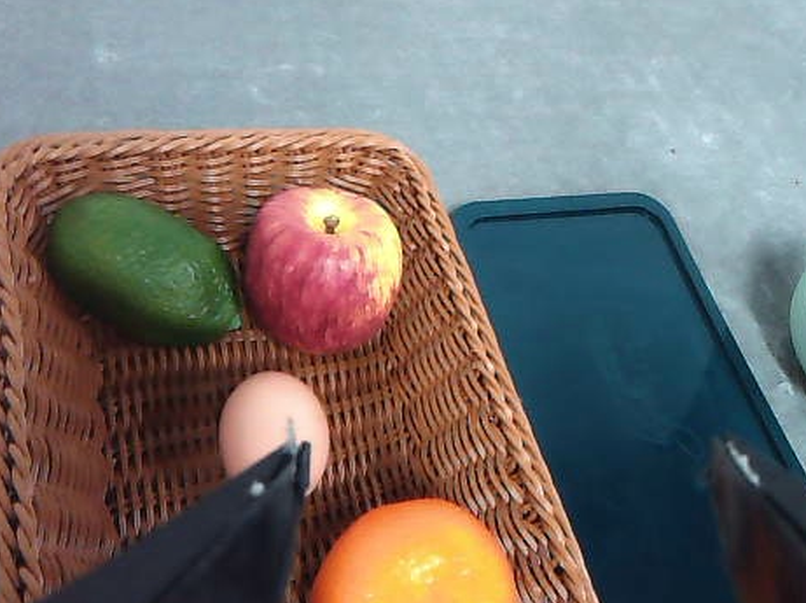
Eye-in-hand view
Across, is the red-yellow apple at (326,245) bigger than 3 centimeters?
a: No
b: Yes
b: Yes
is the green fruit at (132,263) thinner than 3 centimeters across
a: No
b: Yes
a: No
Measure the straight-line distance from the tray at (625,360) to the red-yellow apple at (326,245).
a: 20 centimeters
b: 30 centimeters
a: 20 centimeters
